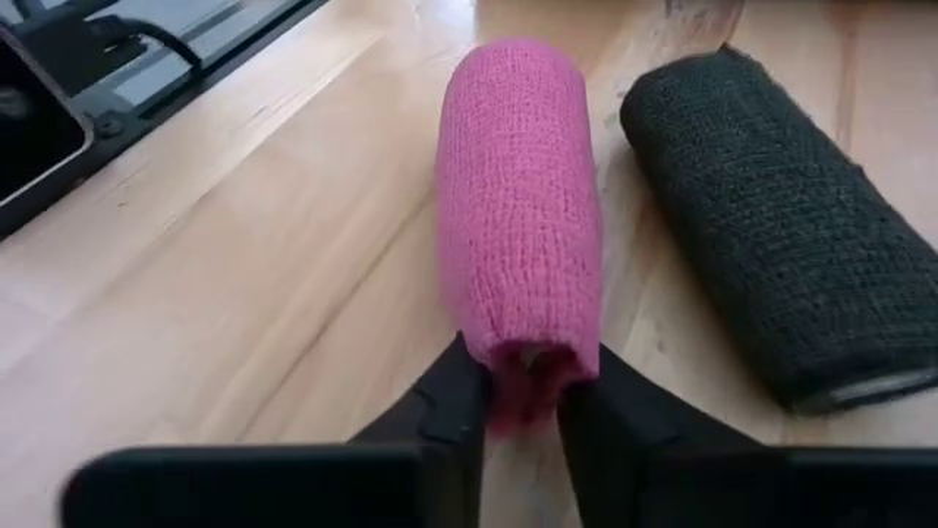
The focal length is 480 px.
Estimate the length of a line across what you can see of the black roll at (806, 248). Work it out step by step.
True size ≈ 10.0 cm
Edges: (697, 54), (892, 399)
Size in pixels = √((892 − 697)² + (399 − 54)²) = 396 px
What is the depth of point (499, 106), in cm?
11.3
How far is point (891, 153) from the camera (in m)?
0.153
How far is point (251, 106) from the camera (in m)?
0.180
